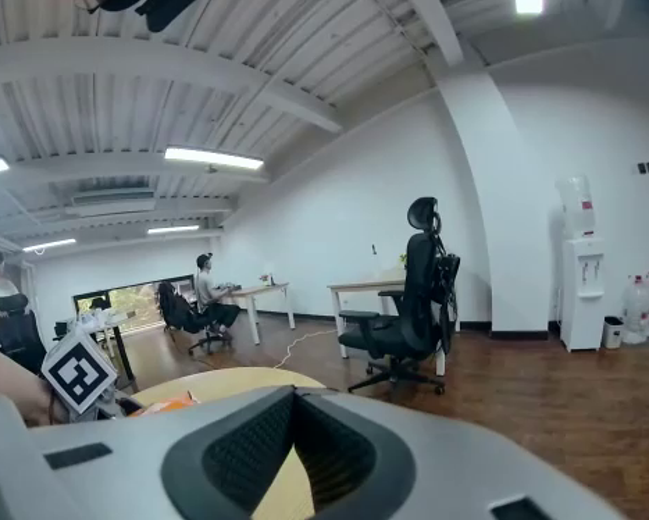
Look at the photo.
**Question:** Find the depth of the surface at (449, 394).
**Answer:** approx. 45.5 in

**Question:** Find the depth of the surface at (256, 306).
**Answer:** approx. 192.6 in

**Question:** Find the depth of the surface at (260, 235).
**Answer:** approx. 169.3 in

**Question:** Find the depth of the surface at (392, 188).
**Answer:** approx. 97.4 in

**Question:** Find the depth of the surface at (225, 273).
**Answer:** approx. 211.9 in

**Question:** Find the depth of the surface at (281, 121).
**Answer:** approx. 104.8 in

